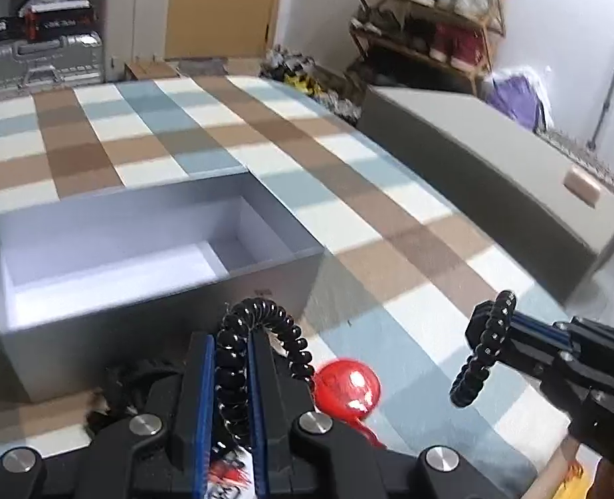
Q1. How far away from the viewer does the spot at (367, 212) sit? (in millimetres) Roughly is fine. Don't use digits.
A1. four hundred five millimetres

Q2. please estimate depth for the spot at (573, 311)
(in millimetres) Roughly is fine. Don't use digits.
A2. four hundred twenty-seven millimetres

Q3. Estimate the distance from the camera to the spot at (349, 111). (in millimetres) Roughly is fine. Don't use digits.
A3. one thousand six hundred forty-five millimetres

Q4. what is the distance from camera to the spot at (185, 176) minus the distance to the spot at (287, 369)
(in millimetres) Roughly is fine. Don't use digits.
A4. two hundred seventy-eight millimetres

Q5. Tell me which of the spot at (516, 79) and the spot at (240, 64) sits nearer to the lens.
A5. the spot at (516, 79)

Q6. Tell me how far it is between the spot at (516, 79) and the spot at (240, 64). (in millimetres) Roughly is fine. Don't use digits.
A6. one thousand six hundred three millimetres

